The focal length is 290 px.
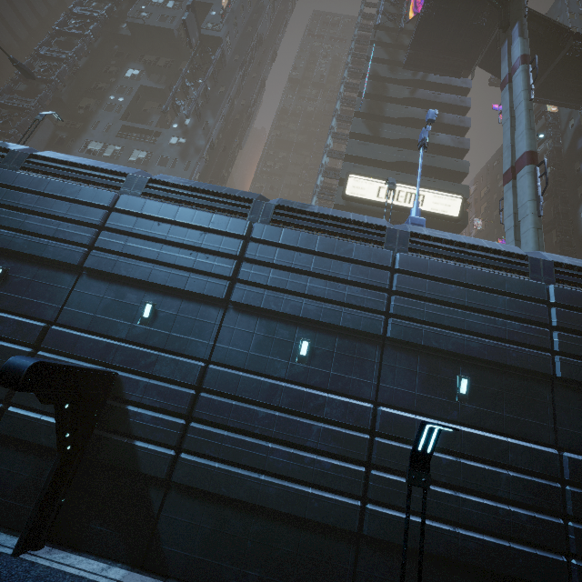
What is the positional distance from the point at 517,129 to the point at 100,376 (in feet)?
85.9

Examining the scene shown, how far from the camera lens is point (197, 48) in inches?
1346

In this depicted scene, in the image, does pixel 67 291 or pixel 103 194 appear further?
pixel 103 194

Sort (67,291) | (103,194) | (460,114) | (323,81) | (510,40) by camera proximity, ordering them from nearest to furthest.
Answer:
(67,291) < (103,194) < (510,40) < (460,114) < (323,81)

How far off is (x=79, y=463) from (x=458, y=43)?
42.4 meters

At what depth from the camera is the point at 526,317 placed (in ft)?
35.7

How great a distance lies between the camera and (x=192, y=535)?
8641mm

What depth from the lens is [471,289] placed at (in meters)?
11.3

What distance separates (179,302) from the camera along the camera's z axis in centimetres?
1113

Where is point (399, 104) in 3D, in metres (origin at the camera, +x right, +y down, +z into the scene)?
(11.95, -20.55, 32.00)

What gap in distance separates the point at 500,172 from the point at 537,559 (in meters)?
47.7

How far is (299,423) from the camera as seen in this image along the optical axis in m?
9.53

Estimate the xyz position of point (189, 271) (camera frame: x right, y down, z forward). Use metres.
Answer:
(-4.03, -0.78, 11.58)

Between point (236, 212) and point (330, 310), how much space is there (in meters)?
6.11

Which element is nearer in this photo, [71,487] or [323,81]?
[71,487]

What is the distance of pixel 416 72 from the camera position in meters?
32.8

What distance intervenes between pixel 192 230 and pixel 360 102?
93.0 feet

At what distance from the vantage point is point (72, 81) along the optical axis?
33125 mm

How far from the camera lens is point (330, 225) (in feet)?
42.7

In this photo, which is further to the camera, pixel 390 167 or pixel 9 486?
pixel 390 167

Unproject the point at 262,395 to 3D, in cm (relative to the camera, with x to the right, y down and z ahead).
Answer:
(-97, 351, 982)

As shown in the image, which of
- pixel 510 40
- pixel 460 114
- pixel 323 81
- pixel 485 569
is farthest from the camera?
pixel 323 81

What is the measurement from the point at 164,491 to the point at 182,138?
34035 millimetres
